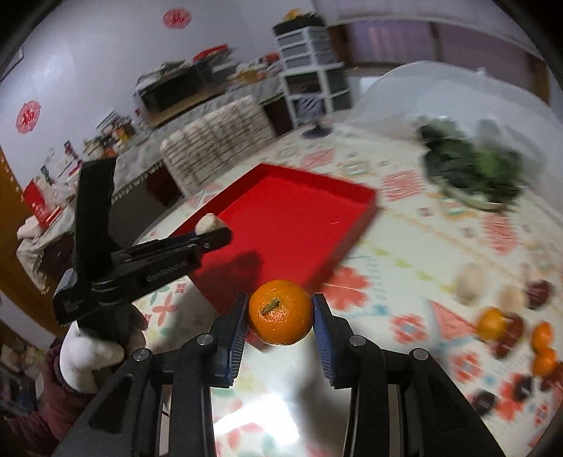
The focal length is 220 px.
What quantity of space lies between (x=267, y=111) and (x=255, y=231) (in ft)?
4.68

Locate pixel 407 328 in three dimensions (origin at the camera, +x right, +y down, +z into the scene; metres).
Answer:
(0.122, 0.081, 0.166)

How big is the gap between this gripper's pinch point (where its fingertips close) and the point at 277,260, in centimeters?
13.7

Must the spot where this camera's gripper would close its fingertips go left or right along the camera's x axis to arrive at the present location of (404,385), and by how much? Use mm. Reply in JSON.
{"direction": "right", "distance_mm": 44}

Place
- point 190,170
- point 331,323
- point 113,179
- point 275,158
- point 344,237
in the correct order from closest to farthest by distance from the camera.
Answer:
point 331,323 < point 113,179 < point 344,237 < point 275,158 < point 190,170

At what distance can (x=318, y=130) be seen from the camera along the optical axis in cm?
52.4

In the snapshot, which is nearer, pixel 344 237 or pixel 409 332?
pixel 409 332

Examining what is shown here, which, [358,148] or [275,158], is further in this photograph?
[275,158]

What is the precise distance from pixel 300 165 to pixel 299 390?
388 millimetres

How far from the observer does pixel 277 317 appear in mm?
102

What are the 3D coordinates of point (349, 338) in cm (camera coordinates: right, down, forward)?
(2.9, 3.8, 7.8)

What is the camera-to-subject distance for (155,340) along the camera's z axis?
23.2 centimetres

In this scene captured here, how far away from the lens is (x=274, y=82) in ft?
4.20

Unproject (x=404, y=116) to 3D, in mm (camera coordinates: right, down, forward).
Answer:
(295, -295, 380)

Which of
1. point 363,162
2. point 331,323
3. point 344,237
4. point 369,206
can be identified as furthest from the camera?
point 363,162

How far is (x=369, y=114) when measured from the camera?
418mm

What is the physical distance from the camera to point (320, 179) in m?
0.31

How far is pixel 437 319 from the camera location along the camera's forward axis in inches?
6.26

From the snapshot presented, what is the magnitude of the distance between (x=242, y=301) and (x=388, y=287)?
0.16 m

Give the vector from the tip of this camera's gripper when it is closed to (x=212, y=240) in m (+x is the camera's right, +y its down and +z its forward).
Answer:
(-0.064, -0.038, 0.069)

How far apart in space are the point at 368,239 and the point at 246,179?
0.795 feet

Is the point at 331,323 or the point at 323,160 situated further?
the point at 323,160

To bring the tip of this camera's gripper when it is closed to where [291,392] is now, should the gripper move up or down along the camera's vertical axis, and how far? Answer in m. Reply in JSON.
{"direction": "down", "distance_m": 0.098}

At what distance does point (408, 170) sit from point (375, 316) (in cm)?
27.5

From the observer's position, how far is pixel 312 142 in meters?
0.48

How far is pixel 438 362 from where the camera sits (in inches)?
5.19

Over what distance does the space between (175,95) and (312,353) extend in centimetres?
141.5
